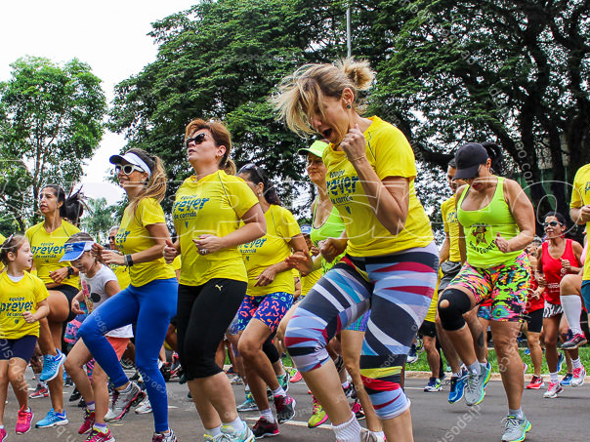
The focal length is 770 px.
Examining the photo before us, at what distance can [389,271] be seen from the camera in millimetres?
3559

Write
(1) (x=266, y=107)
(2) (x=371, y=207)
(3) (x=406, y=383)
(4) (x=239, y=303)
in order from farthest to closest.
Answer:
1. (1) (x=266, y=107)
2. (3) (x=406, y=383)
3. (4) (x=239, y=303)
4. (2) (x=371, y=207)

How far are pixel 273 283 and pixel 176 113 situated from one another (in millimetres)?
18303

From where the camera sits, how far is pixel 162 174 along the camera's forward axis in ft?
17.9

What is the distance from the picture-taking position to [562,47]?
19.6 meters

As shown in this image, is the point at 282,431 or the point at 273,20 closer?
the point at 282,431

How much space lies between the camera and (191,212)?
15.5ft

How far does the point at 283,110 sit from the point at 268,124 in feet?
58.0

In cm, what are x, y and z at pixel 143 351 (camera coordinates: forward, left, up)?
(497, 99, -85)

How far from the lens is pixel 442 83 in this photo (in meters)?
19.6

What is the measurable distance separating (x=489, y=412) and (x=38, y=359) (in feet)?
19.3

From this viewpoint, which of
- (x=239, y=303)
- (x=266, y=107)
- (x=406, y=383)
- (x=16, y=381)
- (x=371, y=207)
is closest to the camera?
(x=371, y=207)

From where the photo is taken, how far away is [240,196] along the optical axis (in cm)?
474

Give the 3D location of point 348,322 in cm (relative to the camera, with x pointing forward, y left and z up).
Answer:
(378, -26, -50)

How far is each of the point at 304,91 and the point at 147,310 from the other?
2.07 meters

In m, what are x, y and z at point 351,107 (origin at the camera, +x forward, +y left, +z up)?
(3.76, -0.27, 0.55)

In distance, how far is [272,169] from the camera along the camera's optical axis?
21623mm

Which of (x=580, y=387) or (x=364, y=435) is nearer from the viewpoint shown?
(x=364, y=435)

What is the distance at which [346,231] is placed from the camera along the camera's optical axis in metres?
3.82

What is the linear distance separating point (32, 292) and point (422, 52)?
50.2 ft

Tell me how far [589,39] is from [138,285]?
56.3 ft

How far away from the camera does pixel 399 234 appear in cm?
354

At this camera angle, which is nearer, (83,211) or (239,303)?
(239,303)
